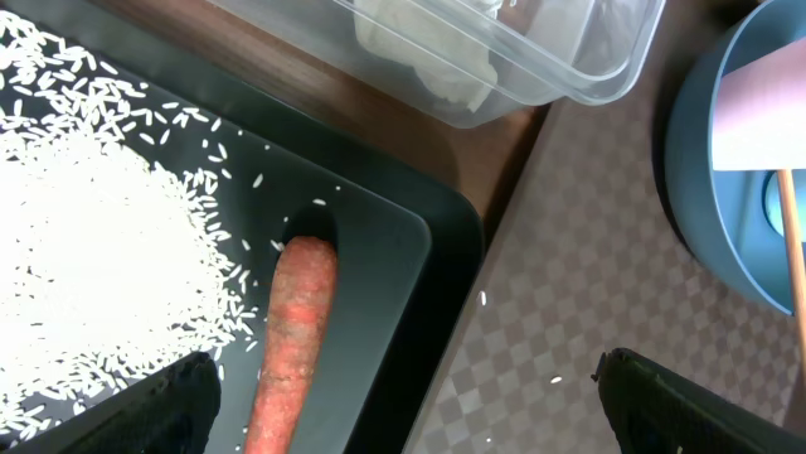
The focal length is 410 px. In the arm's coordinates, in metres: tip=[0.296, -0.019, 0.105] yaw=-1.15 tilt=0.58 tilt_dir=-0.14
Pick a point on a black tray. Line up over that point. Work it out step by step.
Black tray: pixel (407, 226)
Where the gripper would land: (336, 308)
Gap right in the picture ~ 0.040 m
Gap up in the picture ~ 0.038 m
Picture right, in the arm's axes = (cos(yaw), sin(yaw)) = (cos(-1.15), sin(-1.15)) = (0.408, -0.913)
Picture up, in the arm's axes = (-sin(yaw), cos(yaw)) = (0.913, 0.408)
Move = gap right * picture right + gap up * picture up = 0.040 * (0.408, -0.913) + 0.038 * (0.913, 0.408) = (0.051, -0.021) m
Goal = tip + move = (0.296, -0.019) + (0.051, -0.021) = (0.347, -0.040) m
Length of the move = sqrt(0.051**2 + (-0.021)**2) = 0.055 m
Already lined up (within 0.02 m)? 0.055 >= 0.02, so no
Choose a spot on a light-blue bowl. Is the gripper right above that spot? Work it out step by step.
Light-blue bowl: pixel (739, 228)
Where the gripper would land: (336, 308)
Gap right in the picture ~ 0.284 m
Gap up in the picture ~ 0.040 m
Picture right, in the arm's axes = (cos(yaw), sin(yaw)) = (cos(-1.15), sin(-1.15)) = (0.408, -0.913)
Picture up, in the arm's axes = (-sin(yaw), cos(yaw)) = (0.913, 0.408)
Move = gap right * picture right + gap up * picture up = 0.284 * (0.408, -0.913) + 0.040 * (0.913, 0.408) = (0.152, -0.243) m
Goal = tip + move = (0.296, -0.019) + (0.152, -0.243) = (0.448, -0.262) m
Length of the move = sqrt(0.152**2 + (-0.243)**2) = 0.287 m
Lined up (within 0.02 m)? 0.287 >= 0.02, so no
